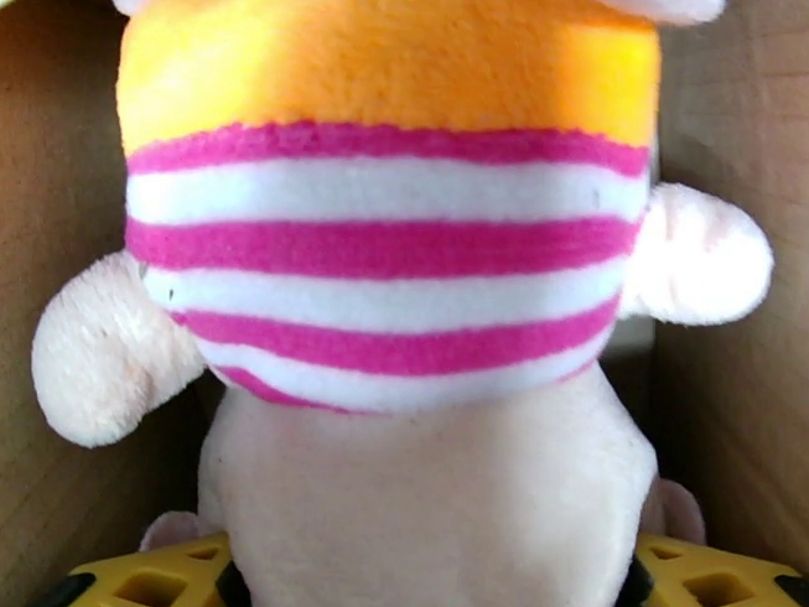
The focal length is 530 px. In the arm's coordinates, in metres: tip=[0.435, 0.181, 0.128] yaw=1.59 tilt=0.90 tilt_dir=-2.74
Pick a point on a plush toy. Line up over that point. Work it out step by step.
Plush toy: pixel (393, 291)
Where the gripper would land: (442, 556)
Gap right in the picture ≈ 0.014 m (as if seen from straight overhead; perspective puts the point's pixel left of the landing spot)
Gap up in the picture ≈ 0.037 m
Picture right, in the arm's axes = (cos(yaw), sin(yaw)) = (cos(1.59), sin(1.59)) = (-0.019, 1.000)
Picture up, in the arm's axes = (-sin(yaw), cos(yaw)) = (-1.000, -0.019)
Move = gap right * picture right + gap up * picture up = 0.014 * (-0.019, 1.000) + 0.037 * (-1.000, -0.019) = (-0.037, 0.013) m
New position = tip + move = (0.435, 0.181) + (-0.037, 0.013) = (0.398, 0.194) m
Length of the move = sqrt((-0.037)^2 + 0.013^2) = 0.039 m
Lined up already (within 0.02 m)? 0.039 >= 0.02, so no
